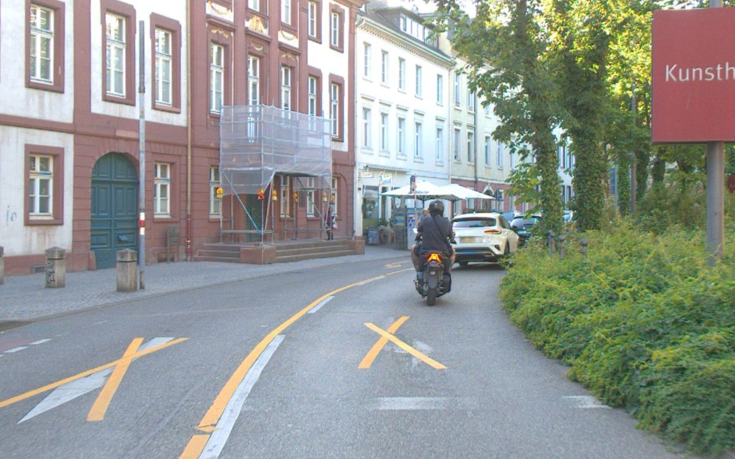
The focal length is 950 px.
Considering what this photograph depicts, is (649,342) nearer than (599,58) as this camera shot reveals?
Yes

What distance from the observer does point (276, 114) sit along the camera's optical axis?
32327 mm

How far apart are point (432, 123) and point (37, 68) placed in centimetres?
3298

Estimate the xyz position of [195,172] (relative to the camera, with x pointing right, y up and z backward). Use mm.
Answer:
(-5587, 1784, -31008)

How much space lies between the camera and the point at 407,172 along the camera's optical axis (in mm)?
50936

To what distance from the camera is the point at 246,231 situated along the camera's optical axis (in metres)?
32.5

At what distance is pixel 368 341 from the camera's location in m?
11.4

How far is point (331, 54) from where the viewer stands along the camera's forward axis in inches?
1641

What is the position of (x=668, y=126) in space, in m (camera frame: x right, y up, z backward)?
(3.36, 1.10, -10.62)

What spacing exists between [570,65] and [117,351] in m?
17.0

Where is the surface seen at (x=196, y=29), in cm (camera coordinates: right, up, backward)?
(-558, 621, -3094)

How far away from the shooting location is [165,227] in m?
29.8

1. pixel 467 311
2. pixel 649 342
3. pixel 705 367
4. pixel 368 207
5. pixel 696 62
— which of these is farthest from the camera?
pixel 368 207

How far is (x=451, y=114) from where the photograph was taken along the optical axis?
191 feet

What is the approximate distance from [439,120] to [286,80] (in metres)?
19.6

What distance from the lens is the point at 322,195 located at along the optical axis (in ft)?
135

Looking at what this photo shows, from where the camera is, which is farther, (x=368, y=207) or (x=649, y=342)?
(x=368, y=207)

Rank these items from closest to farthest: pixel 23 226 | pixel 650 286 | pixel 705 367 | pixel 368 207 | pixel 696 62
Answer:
pixel 705 367 → pixel 650 286 → pixel 696 62 → pixel 23 226 → pixel 368 207

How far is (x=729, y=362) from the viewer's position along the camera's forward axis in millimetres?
6219

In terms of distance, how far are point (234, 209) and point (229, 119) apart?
2987 mm

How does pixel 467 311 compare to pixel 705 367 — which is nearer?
pixel 705 367

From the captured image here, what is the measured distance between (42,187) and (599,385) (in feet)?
65.9

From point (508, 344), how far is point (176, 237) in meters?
20.5
